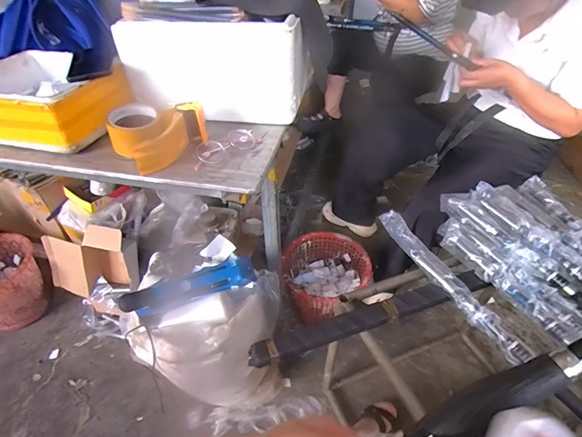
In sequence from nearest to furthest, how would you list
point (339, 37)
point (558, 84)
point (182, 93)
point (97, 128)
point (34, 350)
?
point (97, 128) < point (182, 93) < point (558, 84) < point (34, 350) < point (339, 37)

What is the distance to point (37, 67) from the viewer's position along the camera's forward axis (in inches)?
28.72

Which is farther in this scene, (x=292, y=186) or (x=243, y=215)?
(x=292, y=186)

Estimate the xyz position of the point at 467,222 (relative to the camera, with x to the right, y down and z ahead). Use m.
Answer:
(0.417, 0.010, 0.864)

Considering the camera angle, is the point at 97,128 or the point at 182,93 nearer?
the point at 97,128

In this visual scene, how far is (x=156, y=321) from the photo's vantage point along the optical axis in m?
0.817

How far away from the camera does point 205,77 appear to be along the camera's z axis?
0.730 m

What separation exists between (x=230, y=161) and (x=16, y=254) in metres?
1.104

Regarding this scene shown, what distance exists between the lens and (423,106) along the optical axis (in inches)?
50.01

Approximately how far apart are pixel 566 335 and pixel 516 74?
611 mm

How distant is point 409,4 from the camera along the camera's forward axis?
136.9cm

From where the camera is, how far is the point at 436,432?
0.765ft

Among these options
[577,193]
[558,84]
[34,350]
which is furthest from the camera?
[577,193]

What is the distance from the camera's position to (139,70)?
2.206 ft

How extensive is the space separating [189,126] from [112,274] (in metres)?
0.787

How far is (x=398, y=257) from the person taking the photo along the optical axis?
1111 millimetres

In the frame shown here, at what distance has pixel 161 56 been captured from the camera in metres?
0.655

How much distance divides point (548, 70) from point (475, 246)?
508 millimetres

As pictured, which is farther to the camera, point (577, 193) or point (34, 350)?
point (577, 193)

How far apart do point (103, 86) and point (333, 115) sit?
1.316m

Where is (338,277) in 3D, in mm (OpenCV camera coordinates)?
(157, 197, 1207)

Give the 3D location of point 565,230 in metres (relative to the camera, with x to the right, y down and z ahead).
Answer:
(0.617, 0.028, 0.830)

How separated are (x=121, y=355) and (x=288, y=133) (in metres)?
1.235
